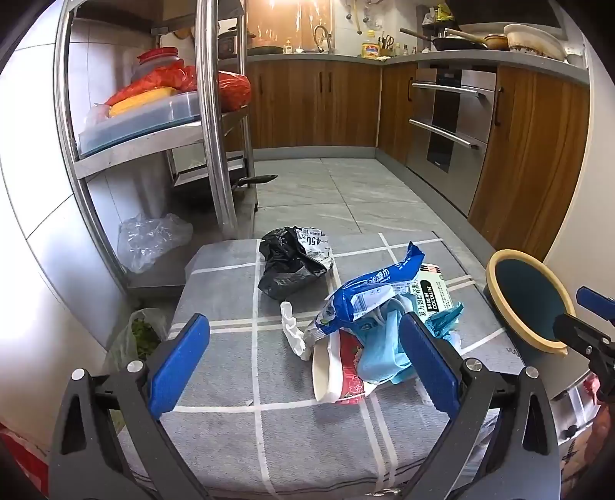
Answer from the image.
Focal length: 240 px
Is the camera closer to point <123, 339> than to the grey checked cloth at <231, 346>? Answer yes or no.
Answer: No
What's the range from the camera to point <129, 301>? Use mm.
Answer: I'd say 538 mm.
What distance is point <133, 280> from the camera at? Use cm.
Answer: About 52.5 cm from the camera.
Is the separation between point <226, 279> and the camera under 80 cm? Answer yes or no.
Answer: Yes
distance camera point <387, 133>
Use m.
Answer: Its depth is about 1.416 m.
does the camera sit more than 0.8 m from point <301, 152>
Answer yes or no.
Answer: Yes
